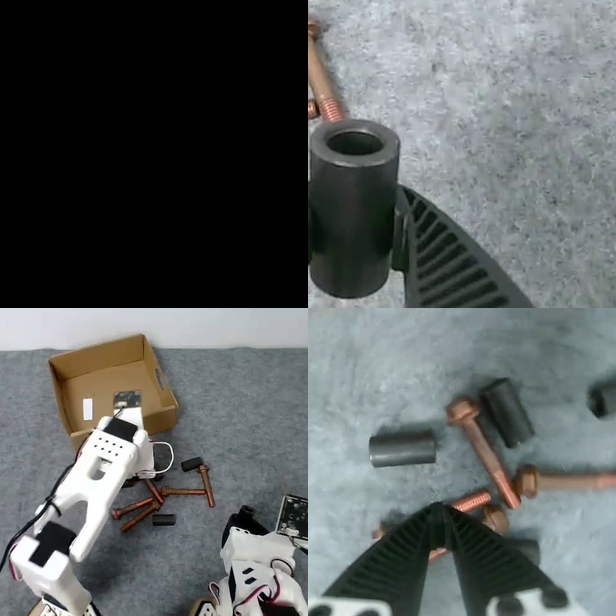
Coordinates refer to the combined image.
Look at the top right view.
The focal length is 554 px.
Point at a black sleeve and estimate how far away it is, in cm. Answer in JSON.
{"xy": [355, 170], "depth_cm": 11.6}
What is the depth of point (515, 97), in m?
0.256
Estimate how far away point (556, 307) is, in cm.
21.8
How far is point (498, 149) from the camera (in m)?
0.247
